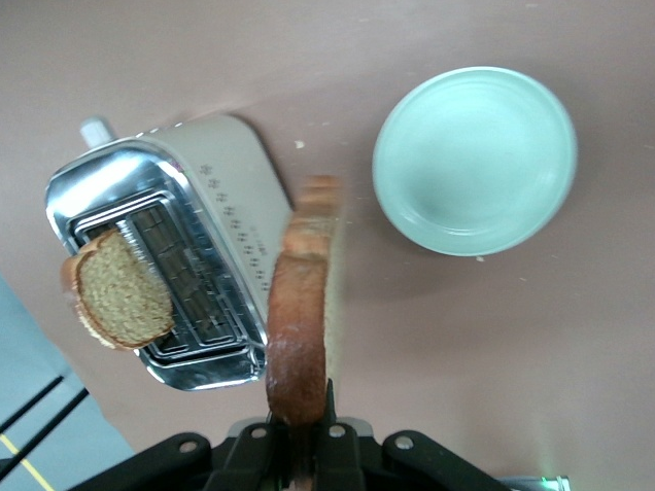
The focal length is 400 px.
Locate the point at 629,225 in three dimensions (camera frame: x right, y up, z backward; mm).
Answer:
(325, 21, -423)

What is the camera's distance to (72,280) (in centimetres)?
31.5

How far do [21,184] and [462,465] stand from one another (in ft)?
2.208

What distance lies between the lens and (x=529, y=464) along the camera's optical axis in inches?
23.41

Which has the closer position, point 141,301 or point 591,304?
point 141,301

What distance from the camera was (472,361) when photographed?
53.7 cm

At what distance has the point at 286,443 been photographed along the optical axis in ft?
0.420

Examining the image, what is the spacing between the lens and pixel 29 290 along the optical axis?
2.141 feet

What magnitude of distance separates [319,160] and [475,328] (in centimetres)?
29.3

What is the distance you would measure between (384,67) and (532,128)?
16.0 cm

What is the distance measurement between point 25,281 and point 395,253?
59.6cm

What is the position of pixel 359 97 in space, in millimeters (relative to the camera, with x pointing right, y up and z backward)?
(34, 157, -424)

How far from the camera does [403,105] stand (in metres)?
0.397

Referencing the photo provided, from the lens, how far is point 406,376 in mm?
570

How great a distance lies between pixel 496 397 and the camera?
555mm

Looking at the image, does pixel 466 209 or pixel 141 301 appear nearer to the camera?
pixel 141 301

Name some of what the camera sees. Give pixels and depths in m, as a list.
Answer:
- brown bread slice (299,328): 0.121 m
- toaster (204,236): 0.321 m

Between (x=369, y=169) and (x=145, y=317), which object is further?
(x=369, y=169)
